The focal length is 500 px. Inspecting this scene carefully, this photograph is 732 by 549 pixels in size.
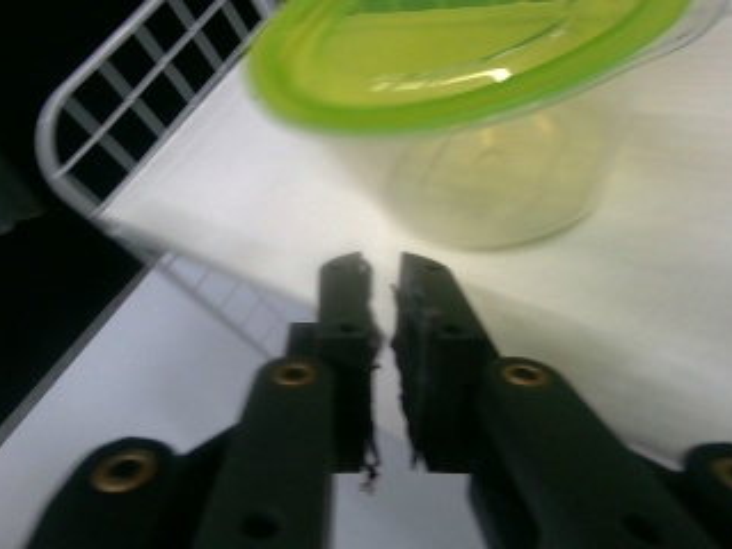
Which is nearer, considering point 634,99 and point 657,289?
point 657,289

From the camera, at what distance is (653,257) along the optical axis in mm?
126

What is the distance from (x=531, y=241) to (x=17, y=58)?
0.49m

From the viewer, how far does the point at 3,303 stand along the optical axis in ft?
1.51

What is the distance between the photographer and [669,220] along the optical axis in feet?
0.43

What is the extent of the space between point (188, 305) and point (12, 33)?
0.28 m

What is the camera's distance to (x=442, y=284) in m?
0.09

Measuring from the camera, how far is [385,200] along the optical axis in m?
0.17

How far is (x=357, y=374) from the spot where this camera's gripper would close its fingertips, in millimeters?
33

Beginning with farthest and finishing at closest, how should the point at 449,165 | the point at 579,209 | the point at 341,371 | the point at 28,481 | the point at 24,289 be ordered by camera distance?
the point at 24,289 → the point at 28,481 → the point at 449,165 → the point at 579,209 → the point at 341,371

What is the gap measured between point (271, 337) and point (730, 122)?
340 millimetres

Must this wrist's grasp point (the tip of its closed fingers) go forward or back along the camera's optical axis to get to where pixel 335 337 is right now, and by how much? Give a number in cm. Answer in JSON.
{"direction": "back", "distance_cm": 3.2}

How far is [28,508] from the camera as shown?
0.40 m

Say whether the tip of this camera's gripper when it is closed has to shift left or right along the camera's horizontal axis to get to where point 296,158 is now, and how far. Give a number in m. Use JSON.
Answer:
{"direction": "left", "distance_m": 0.029}

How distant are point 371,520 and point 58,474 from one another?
0.963 feet

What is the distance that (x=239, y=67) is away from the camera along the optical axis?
0.885ft

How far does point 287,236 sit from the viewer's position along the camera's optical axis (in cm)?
17.8

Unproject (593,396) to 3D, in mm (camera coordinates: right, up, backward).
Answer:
(45, -24, -102)

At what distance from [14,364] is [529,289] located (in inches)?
21.34

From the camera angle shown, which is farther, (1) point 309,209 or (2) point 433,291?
(1) point 309,209

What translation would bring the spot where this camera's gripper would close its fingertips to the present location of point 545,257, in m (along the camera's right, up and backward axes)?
(0.047, 0.011, -0.023)

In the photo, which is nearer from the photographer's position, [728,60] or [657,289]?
[657,289]

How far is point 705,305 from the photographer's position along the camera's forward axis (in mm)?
115

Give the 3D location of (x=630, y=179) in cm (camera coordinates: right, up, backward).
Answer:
(7.2, 2.6, -14.1)

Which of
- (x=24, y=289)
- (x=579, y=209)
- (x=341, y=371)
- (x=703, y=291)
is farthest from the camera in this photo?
(x=24, y=289)

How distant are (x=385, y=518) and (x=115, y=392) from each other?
284 mm

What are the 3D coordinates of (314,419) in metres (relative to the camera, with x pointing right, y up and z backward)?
(-0.007, -0.018, -0.062)
